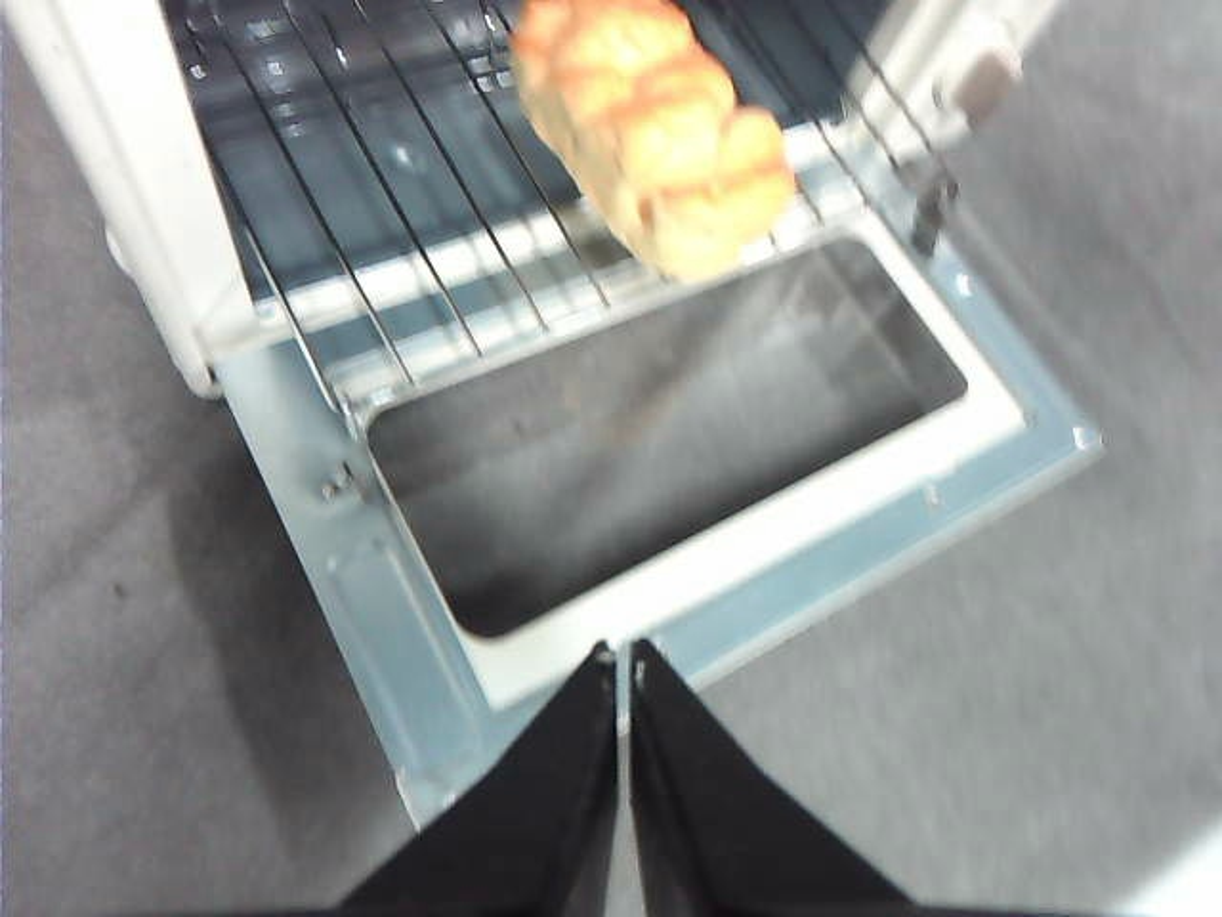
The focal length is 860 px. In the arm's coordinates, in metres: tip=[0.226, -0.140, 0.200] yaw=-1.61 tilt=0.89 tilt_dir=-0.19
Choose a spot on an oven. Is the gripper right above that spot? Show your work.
Oven: pixel (531, 449)
Where the gripper would land: (527, 807)
Gap right in the image ~ -0.006 m
Gap up in the image ~ 0.129 m
Image right, in the arm's axes = (cos(yaw), sin(yaw)) = (cos(-1.61), sin(-1.61)) = (-0.039, -0.999)
Image up, in the arm's axes = (-sin(yaw), cos(yaw)) = (0.999, -0.039)
Move = gap right * image right + gap up * image up = -0.006 * (-0.039, -0.999) + 0.129 * (0.999, -0.039) = (0.129, 0.001) m
Target = tip + move = (0.226, -0.140) + (0.129, 0.001) = (0.355, -0.139) m
Distance to move = sqrt(0.129**2 + 0.001**2) = 0.129 m
Lined up (within 0.02 m)? 0.129 >= 0.02, so no
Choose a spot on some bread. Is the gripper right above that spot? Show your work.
Bread: pixel (680, 167)
Where the gripper would land: (527, 807)
Gap right in the image ~ 0.028 m
Gap up in the image ~ 0.165 m
Image right, in the arm's axes = (cos(yaw), sin(yaw)) = (cos(-1.61), sin(-1.61)) = (-0.039, -0.999)
Image up, in the arm's axes = (-sin(yaw), cos(yaw)) = (0.999, -0.039)
Move = gap right * image right + gap up * image up = 0.028 * (-0.039, -0.999) + 0.165 * (0.999, -0.039) = (0.164, -0.034) m
Target = tip + move = (0.226, -0.140) + (0.164, -0.034) = (0.390, -0.174) m
Distance to move = sqrt(0.164**2 + (-0.034)**2) = 0.167 m
Lined up (within 0.02 m)? 0.167 >= 0.02, so no
